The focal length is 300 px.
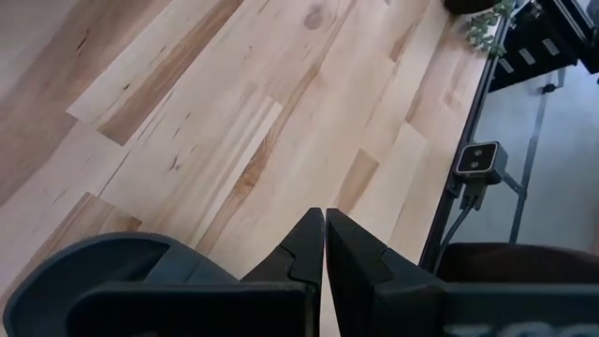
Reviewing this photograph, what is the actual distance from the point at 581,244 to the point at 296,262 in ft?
10.00

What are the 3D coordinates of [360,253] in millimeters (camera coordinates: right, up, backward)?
(14, -19, -70)

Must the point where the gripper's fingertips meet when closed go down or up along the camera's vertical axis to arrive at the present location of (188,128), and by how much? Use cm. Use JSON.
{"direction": "up", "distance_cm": 5.5}

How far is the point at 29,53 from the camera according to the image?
8.31 inches

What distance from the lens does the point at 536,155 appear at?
2.09 m

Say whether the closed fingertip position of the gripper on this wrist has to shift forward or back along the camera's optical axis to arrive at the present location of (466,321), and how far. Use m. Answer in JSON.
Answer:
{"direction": "back", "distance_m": 0.074}

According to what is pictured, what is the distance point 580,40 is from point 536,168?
1840 millimetres

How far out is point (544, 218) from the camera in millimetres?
2033

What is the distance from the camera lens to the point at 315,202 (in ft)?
0.99

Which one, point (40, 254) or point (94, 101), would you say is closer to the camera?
point (40, 254)

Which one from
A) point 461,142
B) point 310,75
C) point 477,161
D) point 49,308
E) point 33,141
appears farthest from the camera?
point 461,142

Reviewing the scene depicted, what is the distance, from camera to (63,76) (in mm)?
218

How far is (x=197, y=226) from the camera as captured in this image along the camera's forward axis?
24.8cm

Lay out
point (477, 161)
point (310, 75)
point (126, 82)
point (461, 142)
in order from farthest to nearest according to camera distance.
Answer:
1. point (461, 142)
2. point (477, 161)
3. point (310, 75)
4. point (126, 82)

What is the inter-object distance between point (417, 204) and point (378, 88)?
146mm

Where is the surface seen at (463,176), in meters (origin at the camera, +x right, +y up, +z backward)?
(0.200, -0.007, -0.372)

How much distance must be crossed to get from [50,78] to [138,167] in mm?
85

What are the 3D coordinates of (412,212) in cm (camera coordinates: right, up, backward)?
(13.1, -4.8, -35.7)

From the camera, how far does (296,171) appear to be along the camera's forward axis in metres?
0.29

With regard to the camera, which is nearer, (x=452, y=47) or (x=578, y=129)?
(x=452, y=47)

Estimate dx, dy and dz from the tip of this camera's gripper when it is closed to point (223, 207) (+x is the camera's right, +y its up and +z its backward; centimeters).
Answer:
(-7.7, -1.2, -15.0)

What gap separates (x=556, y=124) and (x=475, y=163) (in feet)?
8.53

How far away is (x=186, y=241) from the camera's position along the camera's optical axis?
0.797 ft

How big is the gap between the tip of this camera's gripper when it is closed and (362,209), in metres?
0.22

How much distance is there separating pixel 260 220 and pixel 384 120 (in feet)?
0.62

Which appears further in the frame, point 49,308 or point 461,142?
point 461,142

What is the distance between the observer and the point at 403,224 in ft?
1.15
